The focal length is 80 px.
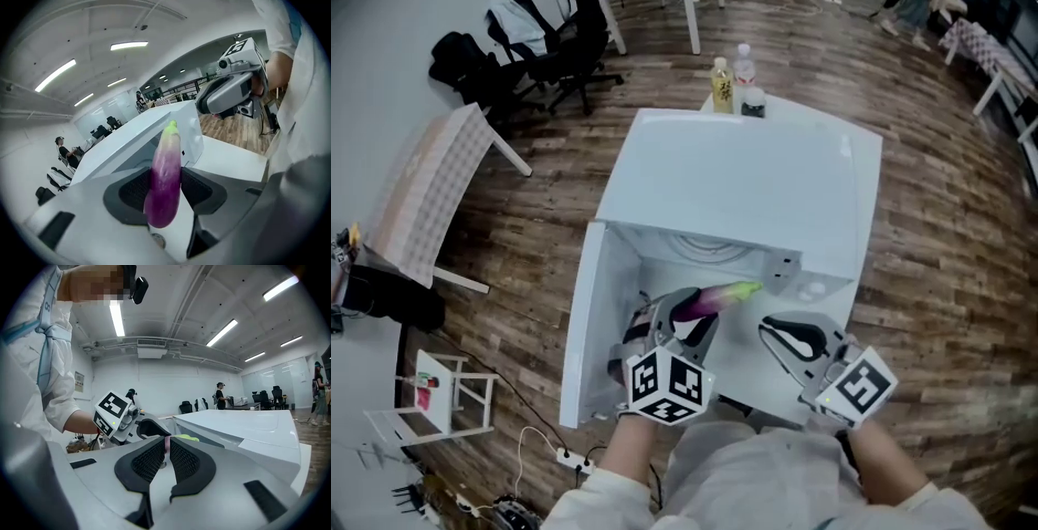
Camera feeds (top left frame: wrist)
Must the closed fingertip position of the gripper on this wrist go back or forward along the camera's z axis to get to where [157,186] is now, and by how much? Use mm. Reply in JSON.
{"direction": "back", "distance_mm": 28}

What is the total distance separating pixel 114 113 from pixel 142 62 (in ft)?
12.383

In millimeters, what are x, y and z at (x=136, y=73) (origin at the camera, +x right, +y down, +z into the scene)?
(-2058, -4051, 4573)

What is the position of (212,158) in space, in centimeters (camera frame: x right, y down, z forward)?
(21.8, 12.7, 32.5)

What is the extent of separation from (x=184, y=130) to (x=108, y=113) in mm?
6024

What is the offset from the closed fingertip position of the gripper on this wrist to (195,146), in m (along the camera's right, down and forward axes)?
(0.113, 0.011, 0.195)

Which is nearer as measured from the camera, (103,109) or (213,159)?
(213,159)

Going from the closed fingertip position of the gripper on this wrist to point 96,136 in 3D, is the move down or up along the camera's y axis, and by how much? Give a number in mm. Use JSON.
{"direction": "down", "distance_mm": 289}

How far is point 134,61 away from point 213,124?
5554 mm

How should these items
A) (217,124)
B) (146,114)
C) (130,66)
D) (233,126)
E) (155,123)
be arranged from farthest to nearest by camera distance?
(130,66)
(217,124)
(233,126)
(146,114)
(155,123)

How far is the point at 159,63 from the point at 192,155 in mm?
4533

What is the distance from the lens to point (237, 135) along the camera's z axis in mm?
1185

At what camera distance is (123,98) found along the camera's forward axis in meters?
4.997

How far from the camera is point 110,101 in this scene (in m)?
4.533

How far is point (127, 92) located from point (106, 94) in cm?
141.5

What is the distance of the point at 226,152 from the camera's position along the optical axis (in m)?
0.308

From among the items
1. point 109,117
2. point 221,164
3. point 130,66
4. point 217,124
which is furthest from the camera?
point 130,66

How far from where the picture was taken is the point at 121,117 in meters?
5.203

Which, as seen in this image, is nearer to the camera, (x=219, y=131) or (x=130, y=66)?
(x=219, y=131)

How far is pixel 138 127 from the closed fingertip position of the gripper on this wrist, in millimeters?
158

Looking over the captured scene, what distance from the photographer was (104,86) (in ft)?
13.028

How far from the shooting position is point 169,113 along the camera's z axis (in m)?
0.233

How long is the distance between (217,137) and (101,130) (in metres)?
5.318

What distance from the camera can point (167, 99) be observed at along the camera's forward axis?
125.55 inches

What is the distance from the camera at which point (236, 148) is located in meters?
0.294

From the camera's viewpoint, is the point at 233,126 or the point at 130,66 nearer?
the point at 233,126

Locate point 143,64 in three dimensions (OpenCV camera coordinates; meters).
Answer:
(-1.272, -3.920, 3.705)
